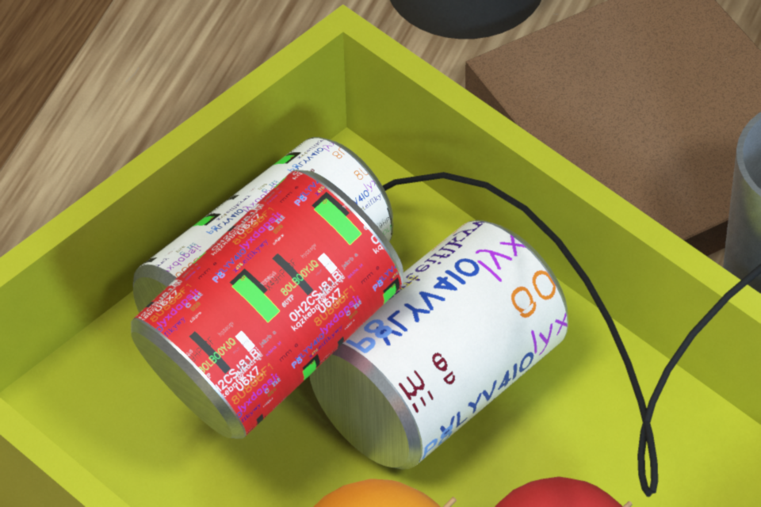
depth of the surface at (402, 417)
Tell me briefly.
=> Approximately 4.5 ft.
Depth reading at the can located at (443, 344)? Tell me briefly.
=> Looks like 4.5 ft.
What's the camera's distance to the surface at (678, 449)? Tell me briefly.
=> Estimated at 4.7 ft.
How far is the can located at (443, 344) away from the surface at (204, 116)? Tell me briefly.
=> Just about 0.6 ft.
How far back from the lens is the surface at (573, 246)? Tell me briefly.
=> It's 4.8 ft away.
Please compute the straight-line distance between the surface at (108, 94) and the surface at (141, 470). Tell me briefly.
=> 0.8 ft
